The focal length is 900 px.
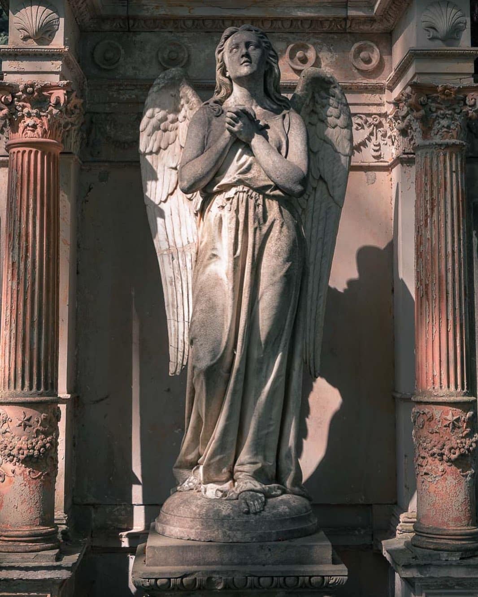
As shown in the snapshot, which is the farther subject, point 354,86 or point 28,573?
point 354,86

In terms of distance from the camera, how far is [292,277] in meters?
5.47

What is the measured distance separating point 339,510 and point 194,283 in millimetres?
2585

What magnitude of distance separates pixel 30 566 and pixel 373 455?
9.14 ft

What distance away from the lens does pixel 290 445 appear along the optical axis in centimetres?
550

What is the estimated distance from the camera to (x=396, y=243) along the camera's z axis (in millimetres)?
7125

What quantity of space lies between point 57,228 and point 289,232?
6.04 feet

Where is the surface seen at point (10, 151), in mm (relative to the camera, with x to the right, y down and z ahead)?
(-1625, -1046, 6406)

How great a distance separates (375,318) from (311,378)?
70 centimetres

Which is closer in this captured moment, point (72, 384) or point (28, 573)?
point (28, 573)

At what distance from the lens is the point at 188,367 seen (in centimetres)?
557

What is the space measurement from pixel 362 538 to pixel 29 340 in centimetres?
300

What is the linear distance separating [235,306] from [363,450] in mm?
2334

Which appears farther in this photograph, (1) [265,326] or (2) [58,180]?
(2) [58,180]

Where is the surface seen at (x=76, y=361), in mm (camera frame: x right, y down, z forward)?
(-1286, 502, 7113)

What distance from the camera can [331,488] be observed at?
7.11 meters

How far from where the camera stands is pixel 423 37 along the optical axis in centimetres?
650

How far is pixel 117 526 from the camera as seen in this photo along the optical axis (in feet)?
23.0

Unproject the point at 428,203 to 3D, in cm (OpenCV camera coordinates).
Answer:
(136, -68, 643)

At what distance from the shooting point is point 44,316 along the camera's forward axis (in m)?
6.25

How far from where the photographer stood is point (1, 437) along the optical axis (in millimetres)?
6148
